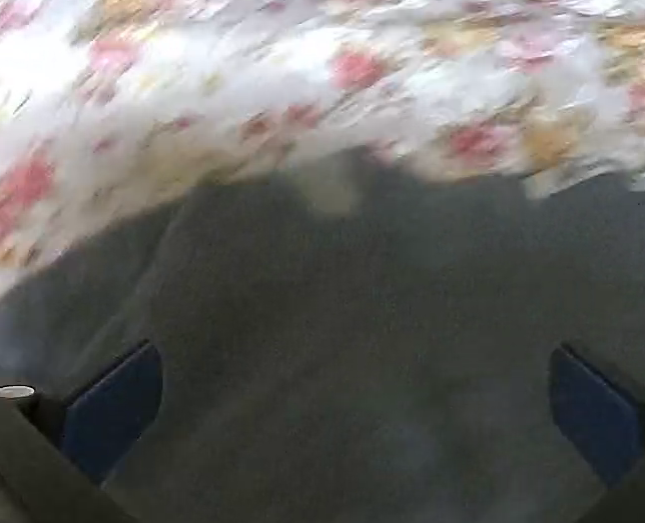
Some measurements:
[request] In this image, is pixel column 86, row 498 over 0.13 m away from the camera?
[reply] No
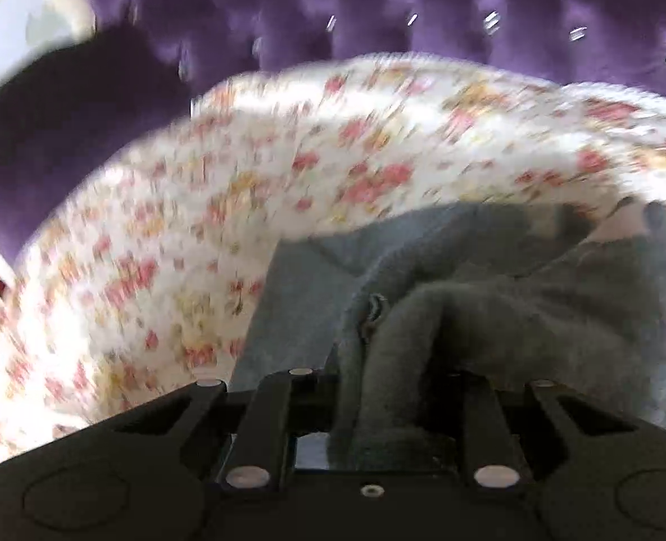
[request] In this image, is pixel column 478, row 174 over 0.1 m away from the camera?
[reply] Yes
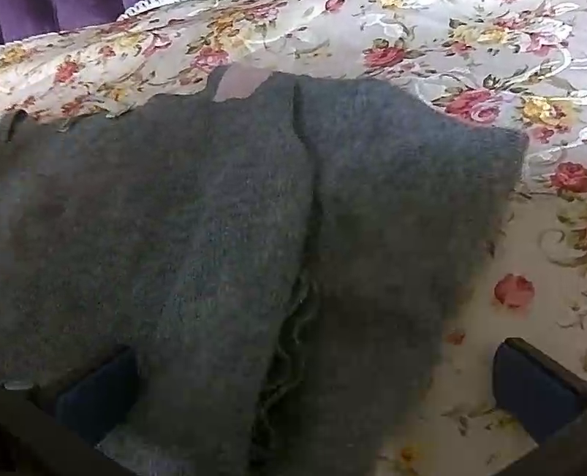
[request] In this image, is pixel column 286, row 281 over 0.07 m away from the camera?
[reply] Yes
